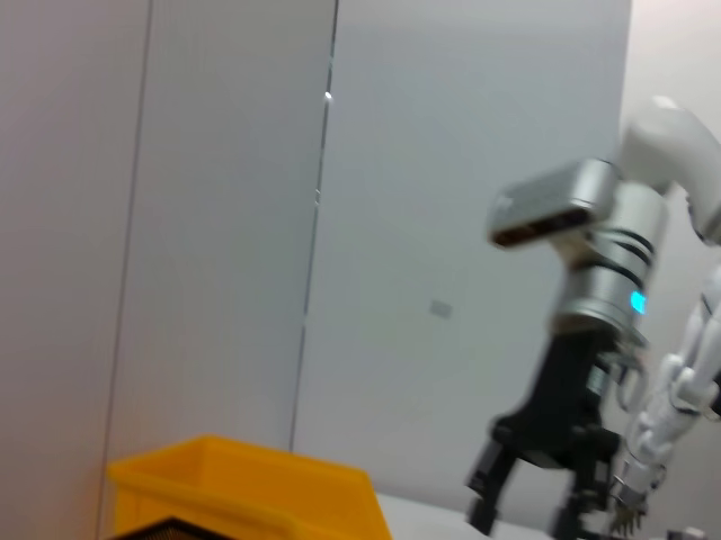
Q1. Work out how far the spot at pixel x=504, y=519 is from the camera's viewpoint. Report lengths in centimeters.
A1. about 91.5 cm

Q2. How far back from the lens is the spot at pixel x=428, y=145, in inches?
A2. about 37.5 in

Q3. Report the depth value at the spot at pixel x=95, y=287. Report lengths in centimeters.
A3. about 58.4 cm

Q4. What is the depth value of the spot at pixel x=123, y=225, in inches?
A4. about 24.1 in

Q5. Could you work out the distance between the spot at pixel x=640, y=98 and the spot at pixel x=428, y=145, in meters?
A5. about 1.785 m

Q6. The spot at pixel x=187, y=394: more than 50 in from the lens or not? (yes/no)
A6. no

